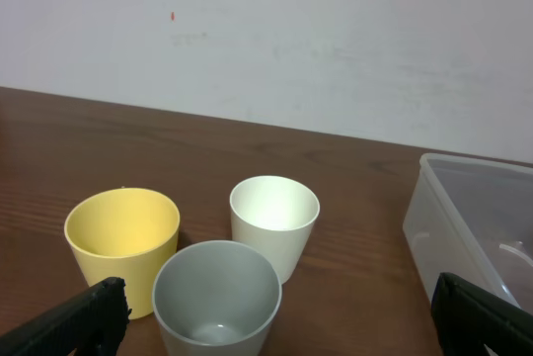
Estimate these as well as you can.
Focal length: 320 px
(1) To reach the container at [495, 222], which way would the yellow cup at [123, 222] need to slide across the image, right or left?
Solution: right
(2) Going by the image alone, is the grey cup at [217, 287] on the right or the left of the yellow cup at [123, 222]?
Solution: right
(3) Does the container at [495, 222] have to move farther from or closer to the camera to get to the grey cup at [217, 287]?
Solution: closer
